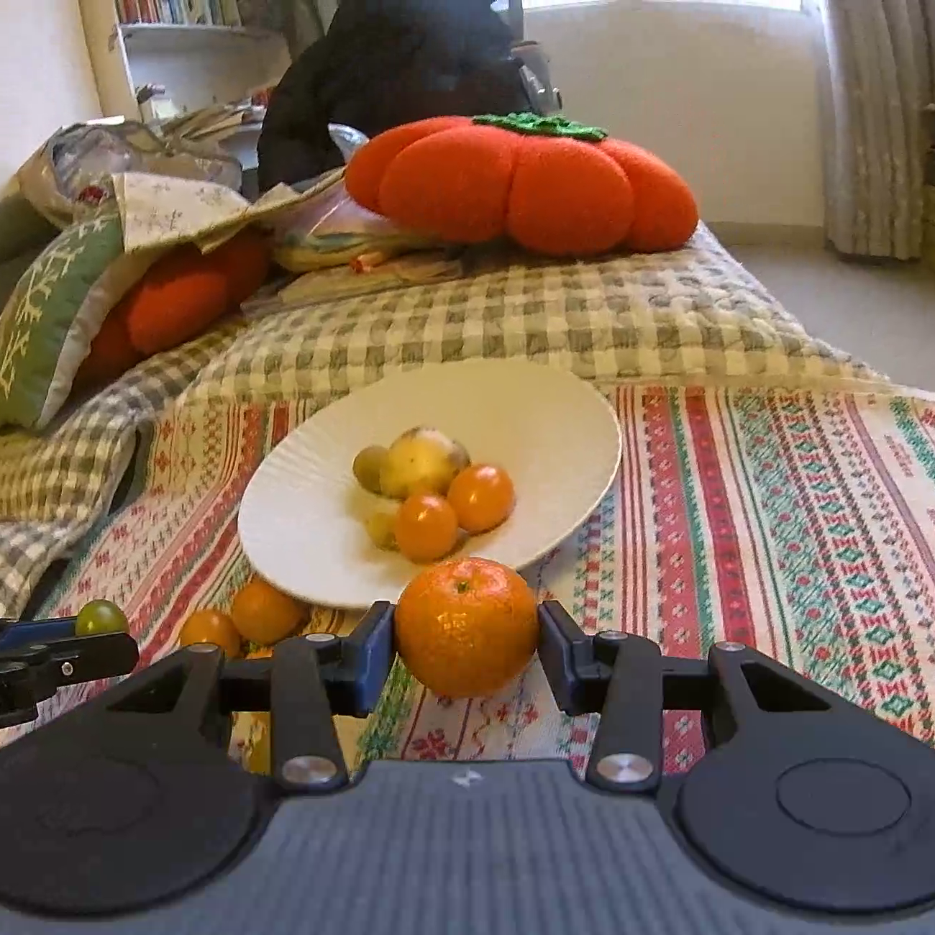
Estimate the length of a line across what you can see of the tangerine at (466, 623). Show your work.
Real span ≈ 3.5 cm
Endpoints: (464, 558), (469, 698)
Apparent span = √((469 - 464)² + (698 - 558)²) = 140 px
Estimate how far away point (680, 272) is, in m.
0.388
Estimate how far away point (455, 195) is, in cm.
41.3
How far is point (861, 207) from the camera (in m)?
1.391
